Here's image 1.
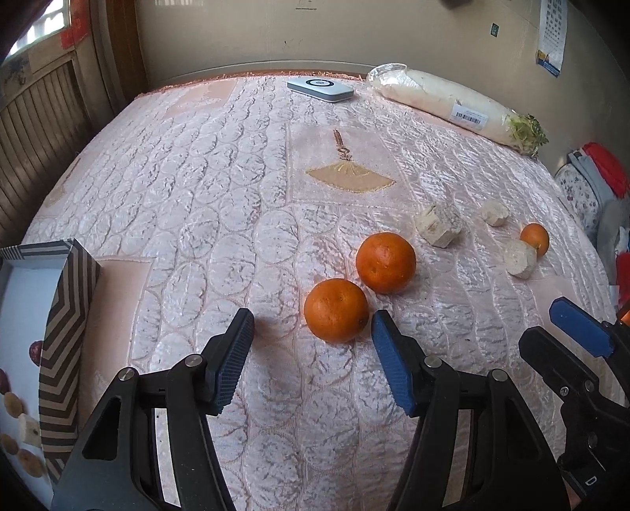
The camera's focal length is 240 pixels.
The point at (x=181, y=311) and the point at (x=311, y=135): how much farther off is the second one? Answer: 10.7 cm.
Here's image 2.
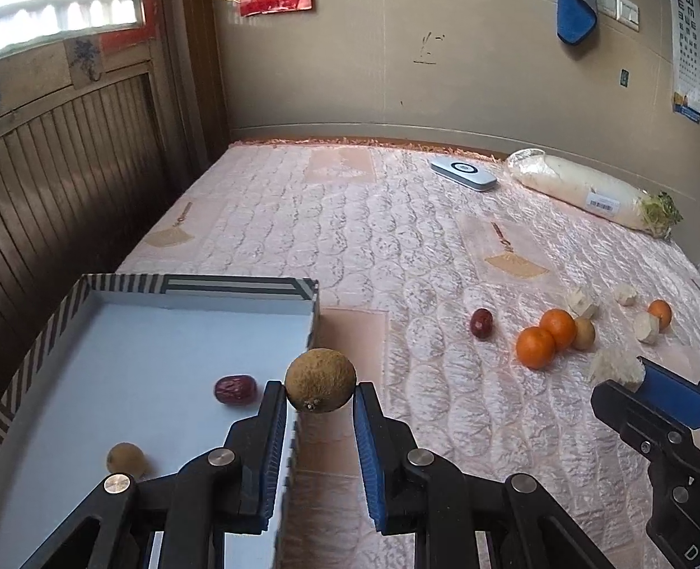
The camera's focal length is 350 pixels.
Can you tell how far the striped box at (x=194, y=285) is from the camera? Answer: 25.5 cm.
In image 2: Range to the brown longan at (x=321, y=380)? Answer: 11.2 cm.
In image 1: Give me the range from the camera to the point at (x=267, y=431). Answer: 9.5 cm.
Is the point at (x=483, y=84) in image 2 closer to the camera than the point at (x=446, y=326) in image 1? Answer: No.
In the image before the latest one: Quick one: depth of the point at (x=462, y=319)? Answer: 13.0 cm.
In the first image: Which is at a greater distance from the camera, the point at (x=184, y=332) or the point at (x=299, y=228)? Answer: The point at (x=299, y=228).
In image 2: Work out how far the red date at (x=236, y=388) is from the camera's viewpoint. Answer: 19.6 cm.
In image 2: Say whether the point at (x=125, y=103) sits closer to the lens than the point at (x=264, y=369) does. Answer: No.
